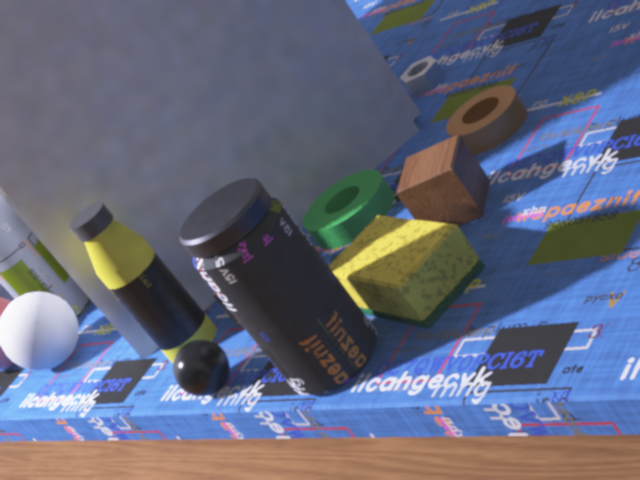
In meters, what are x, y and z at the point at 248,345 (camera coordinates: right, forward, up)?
(-0.052, 0.966, -0.076)

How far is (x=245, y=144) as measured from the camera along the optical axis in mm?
1038

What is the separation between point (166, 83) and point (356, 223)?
0.178 metres

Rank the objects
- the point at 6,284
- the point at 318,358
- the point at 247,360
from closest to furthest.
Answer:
the point at 318,358
the point at 247,360
the point at 6,284

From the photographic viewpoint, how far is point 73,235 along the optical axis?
39.67 inches

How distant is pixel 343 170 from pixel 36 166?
0.244m

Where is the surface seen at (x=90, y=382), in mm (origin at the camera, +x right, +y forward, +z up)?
(-185, 1077, -115)

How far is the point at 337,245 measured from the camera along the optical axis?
1.003 meters

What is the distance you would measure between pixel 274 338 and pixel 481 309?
0.129 m

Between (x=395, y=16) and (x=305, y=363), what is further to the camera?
(x=395, y=16)

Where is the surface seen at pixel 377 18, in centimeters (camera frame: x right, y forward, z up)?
(5.9, 137.1, 22.7)

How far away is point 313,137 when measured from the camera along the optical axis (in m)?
1.056

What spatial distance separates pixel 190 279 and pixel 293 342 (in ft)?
0.799

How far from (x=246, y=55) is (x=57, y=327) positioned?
283 millimetres

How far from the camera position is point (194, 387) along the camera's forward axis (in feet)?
3.015

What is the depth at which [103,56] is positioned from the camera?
0.983 m

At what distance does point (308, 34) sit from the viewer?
1034 mm

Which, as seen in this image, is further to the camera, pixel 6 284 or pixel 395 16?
pixel 395 16

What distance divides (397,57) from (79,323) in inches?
15.03

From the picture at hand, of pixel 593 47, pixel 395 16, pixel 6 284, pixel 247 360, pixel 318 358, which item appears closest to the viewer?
pixel 318 358

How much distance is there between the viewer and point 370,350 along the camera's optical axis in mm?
845

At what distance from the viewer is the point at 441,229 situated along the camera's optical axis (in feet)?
2.779

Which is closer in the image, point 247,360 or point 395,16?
point 247,360
